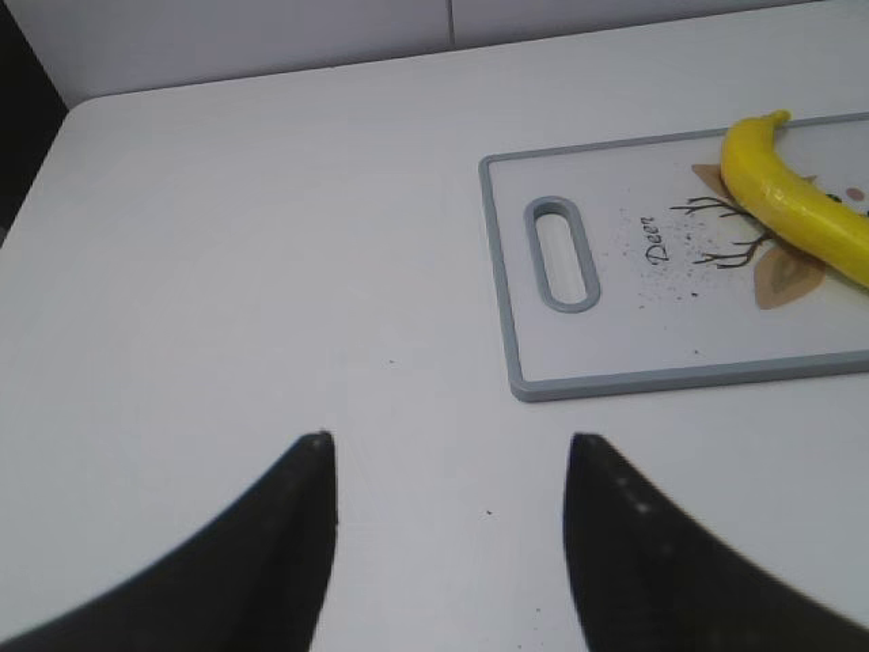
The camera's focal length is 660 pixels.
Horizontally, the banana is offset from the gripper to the right.
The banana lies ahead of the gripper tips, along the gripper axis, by 306 mm.
